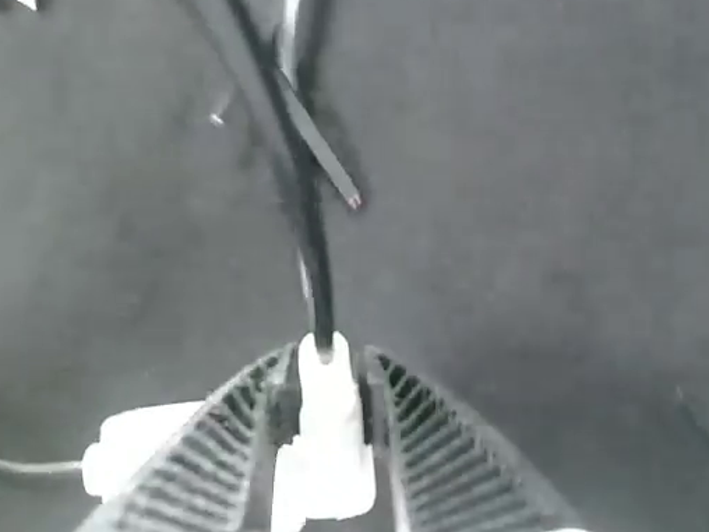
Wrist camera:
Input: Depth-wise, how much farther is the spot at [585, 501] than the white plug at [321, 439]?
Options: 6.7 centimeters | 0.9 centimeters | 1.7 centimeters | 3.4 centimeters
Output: 3.4 centimeters
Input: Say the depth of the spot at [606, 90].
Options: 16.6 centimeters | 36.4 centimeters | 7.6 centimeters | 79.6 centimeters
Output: 16.6 centimeters
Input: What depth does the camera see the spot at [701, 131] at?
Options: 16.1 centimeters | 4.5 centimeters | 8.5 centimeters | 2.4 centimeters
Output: 16.1 centimeters
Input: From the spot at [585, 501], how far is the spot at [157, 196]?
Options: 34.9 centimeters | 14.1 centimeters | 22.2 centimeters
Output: 14.1 centimeters
